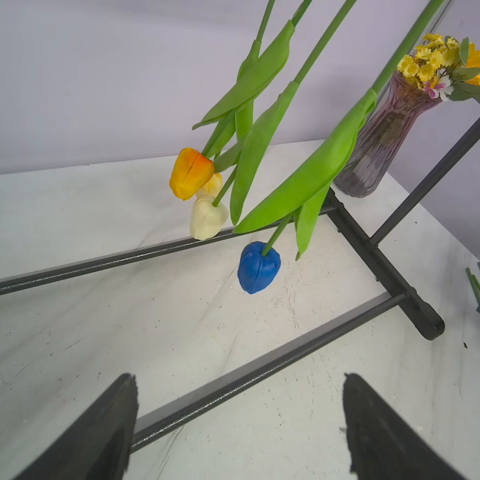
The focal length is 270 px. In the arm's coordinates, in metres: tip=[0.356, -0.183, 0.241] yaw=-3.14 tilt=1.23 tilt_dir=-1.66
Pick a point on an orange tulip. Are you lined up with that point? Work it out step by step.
Orange tulip: pixel (194, 167)
Spot straight below the gripper: (186, 461)
Offset right in the image ≈ -0.033 m (measured parallel to the ground, though from here the point appears right of the landing spot)
Offset up in the image ≈ 0.164 m
Image right, in the arm's axes = (cos(yaw), sin(yaw)) = (cos(-3.14), sin(-3.14)) = (-1.000, -0.002)
Image up, in the arm's axes = (-sin(yaw), cos(yaw)) = (0.002, -1.000)
Move = offset right * image right + offset up * image up = -0.033 * (-1.000, -0.002) + 0.164 * (0.002, -1.000) = (0.033, -0.164) m
Target = tip + move = (0.356, -0.183) + (0.033, -0.164) = (0.389, -0.347) m
Length of the move = sqrt(0.033^2 + (-0.164)^2) = 0.167 m
Lined up (within 0.02 m)? 0.167 >= 0.02, so no
